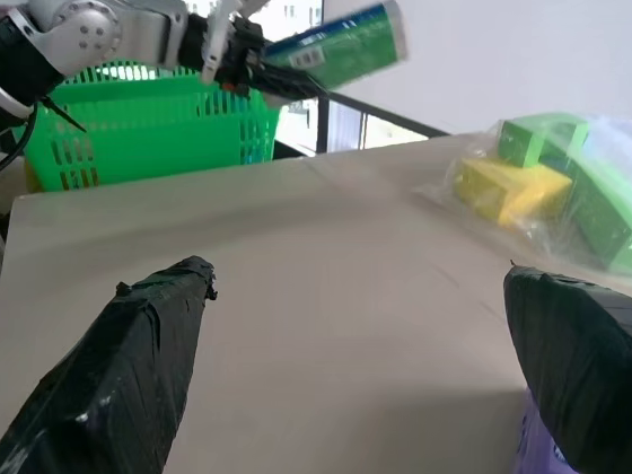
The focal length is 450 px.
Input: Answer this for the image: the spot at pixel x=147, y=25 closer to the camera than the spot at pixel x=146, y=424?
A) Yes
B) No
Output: B
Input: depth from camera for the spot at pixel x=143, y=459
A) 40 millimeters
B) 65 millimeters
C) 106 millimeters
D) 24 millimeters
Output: B
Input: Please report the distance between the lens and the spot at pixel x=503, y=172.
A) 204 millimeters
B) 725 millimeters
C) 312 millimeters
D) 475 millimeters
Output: D
